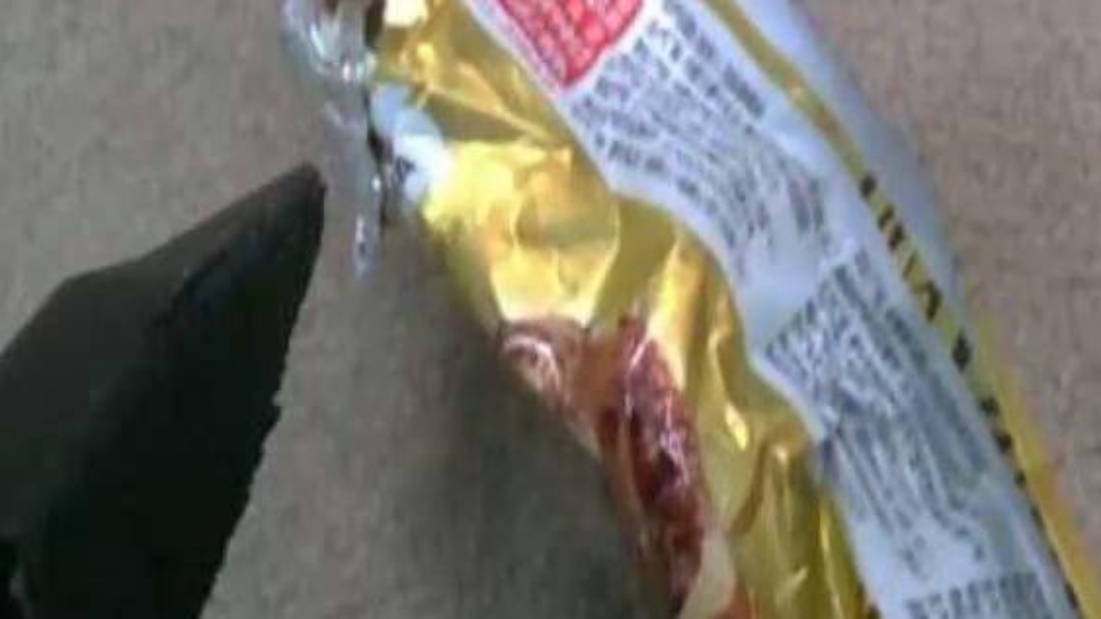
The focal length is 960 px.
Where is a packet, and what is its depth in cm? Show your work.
Pixel: (557, 53)
Edge pixels: (569, 425), (914, 166)
Span in pixels = √((914 − 569)² + (425 − 166)²) = 431 px
Actual span ≈ 6.8 cm
Distance = focal length × actual span ÷ span in pixels = 960 × 6.8 ÷ 431 = 15.1 cm
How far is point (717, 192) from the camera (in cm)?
15.3
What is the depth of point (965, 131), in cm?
19.0
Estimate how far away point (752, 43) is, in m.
0.165
